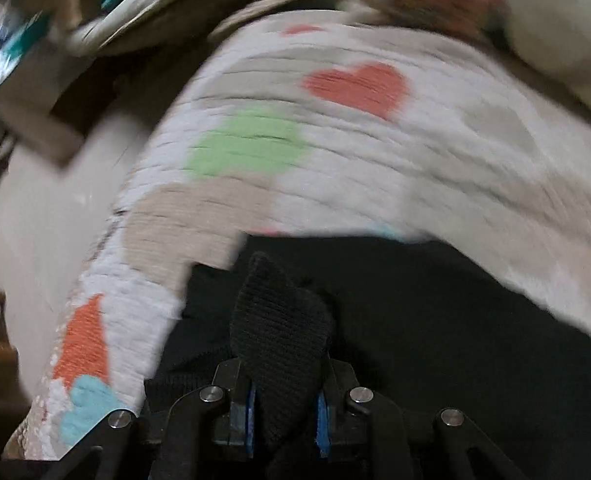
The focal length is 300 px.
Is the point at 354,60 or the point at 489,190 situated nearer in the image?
the point at 489,190

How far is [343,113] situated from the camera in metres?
0.230

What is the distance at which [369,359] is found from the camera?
148mm

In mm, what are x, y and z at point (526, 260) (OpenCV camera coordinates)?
(164, 11, 167)

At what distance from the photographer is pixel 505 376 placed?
0.433 feet

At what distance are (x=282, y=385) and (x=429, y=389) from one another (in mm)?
98

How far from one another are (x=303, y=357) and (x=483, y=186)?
7.19 inches

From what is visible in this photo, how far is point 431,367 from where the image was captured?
0.143 metres

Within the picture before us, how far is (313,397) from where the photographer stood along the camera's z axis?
0.285 ft

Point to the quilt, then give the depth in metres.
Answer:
[383, 141], 0.216 metres

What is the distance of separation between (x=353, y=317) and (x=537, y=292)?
13.8 cm

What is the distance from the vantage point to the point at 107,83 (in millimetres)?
888

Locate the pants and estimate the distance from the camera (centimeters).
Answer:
(279, 322), 11.0 centimeters

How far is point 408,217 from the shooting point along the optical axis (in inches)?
7.68

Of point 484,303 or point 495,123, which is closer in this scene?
point 484,303

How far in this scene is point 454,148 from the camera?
20.0 cm

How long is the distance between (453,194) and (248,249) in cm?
15.1

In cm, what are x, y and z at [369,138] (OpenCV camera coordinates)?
(5.7, -7.9, 21.9)

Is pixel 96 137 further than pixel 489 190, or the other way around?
pixel 96 137
